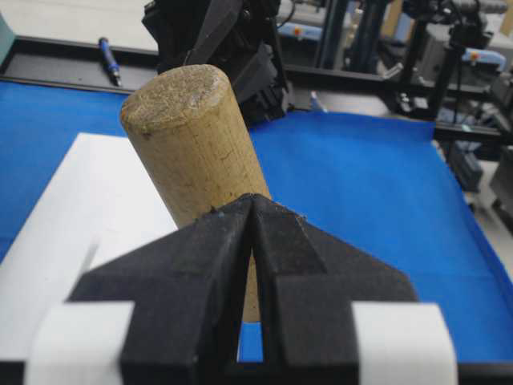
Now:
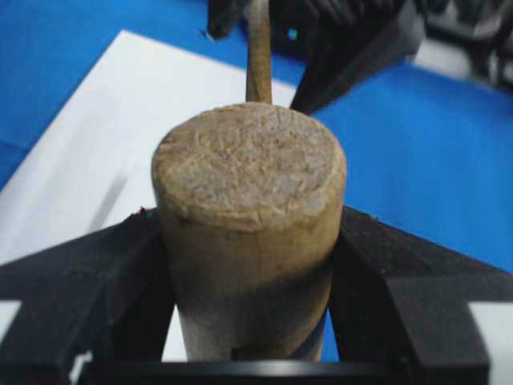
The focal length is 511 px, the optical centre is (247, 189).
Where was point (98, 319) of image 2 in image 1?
on the gripper
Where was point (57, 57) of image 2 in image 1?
[27, 163]
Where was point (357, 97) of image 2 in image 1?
[289, 146]
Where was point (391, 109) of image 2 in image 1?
[320, 150]
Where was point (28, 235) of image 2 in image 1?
[24, 300]
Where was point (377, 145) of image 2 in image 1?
[312, 180]
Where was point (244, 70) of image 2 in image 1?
hidden
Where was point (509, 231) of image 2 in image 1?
[438, 224]
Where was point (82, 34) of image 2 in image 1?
[46, 141]
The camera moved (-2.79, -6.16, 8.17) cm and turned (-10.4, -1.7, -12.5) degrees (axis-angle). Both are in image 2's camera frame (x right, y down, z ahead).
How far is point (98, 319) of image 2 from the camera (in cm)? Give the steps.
Same point in image 1: it moves with the camera, so can't triangulate
Estimated depth ≈ 9.0 cm
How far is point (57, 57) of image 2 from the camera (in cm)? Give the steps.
Same point in image 1: (27, 163)
Lens distortion: small
With the camera's turn undone = (27, 163) rotated by (10.4, 1.7, 12.5) degrees = (59, 23)
Disparity in y = 23 - 57 = -34 px
Pixels from centre = 23 - 189 = -166 px
Depth = (focal length · move down - pixels from centre · move ahead) / disparity = (511 · (-6.16) - (-166) · 8.17) / (-34) = (-3147.76 - (-1356.22)) / (-34) = -1791.54 / (-34) = 52.7 cm
